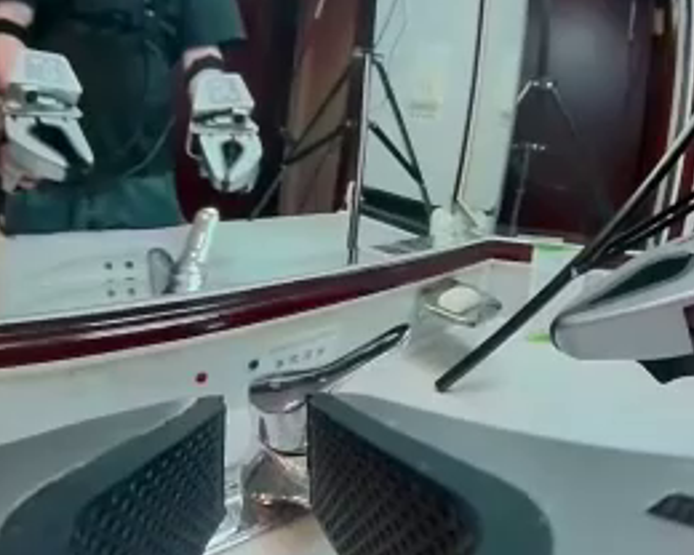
### How far does point (166, 446) lie from the point of view of this shot?
approx. 8.5 cm

### From where the camera is, is point (281, 78) the more distant one compared to point (449, 518)? (Y/N)
Y

### Point (297, 28) vs point (607, 313): how much deeper into the scene is the first?
approx. 136.2 cm

### Quick one: depth of point (441, 97)?
approx. 95.9 cm

### i need the depth for point (86, 214)
approx. 72.1 cm

